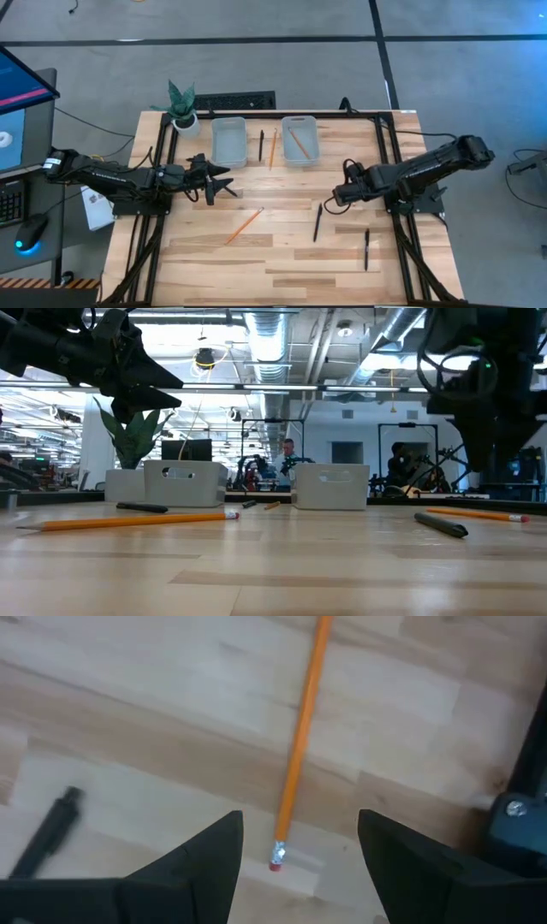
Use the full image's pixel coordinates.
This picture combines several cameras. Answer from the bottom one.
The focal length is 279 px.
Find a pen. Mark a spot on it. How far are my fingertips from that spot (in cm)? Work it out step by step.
Where the fingertips would meet: at (301, 819), depth ≈ 10.9 cm
Pen: at (43, 832), depth ≈ 15.7 cm
Forward = object depth − fingertip depth = 15.7 − 10.9 = 4.8 cm
Right of the fingertips ≈ -14.3 cm
Down from the fingertips ≈ 1.6 cm
Total distance = √(forward² + right² + down²) = √(4.8² + (-14.3)² + 1.6²) = 15.2 cm
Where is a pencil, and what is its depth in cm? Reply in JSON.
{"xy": [298, 751], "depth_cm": 16.9}
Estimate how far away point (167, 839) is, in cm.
16.9
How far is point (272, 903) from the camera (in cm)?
17.6
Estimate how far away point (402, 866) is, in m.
0.076
